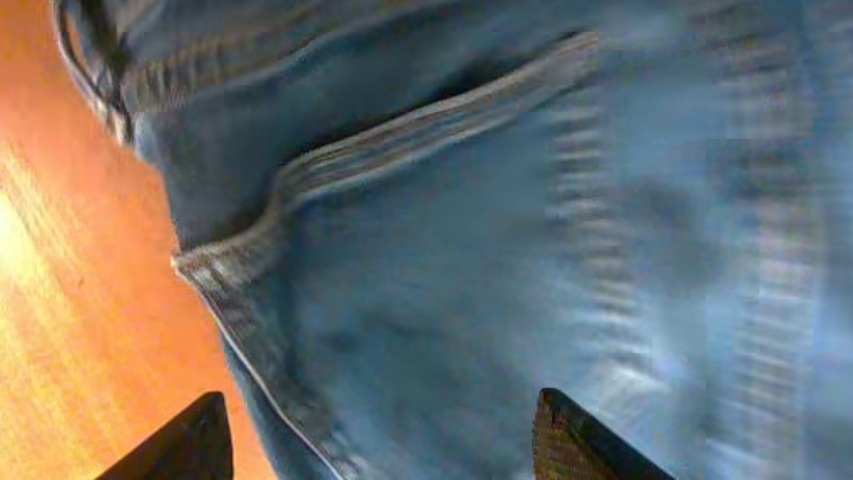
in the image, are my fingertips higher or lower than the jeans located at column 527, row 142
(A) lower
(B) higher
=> A
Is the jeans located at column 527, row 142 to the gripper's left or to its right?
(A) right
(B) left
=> A
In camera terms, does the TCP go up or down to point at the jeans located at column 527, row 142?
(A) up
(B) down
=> A
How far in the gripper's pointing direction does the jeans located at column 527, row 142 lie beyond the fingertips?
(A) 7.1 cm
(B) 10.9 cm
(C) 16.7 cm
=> B
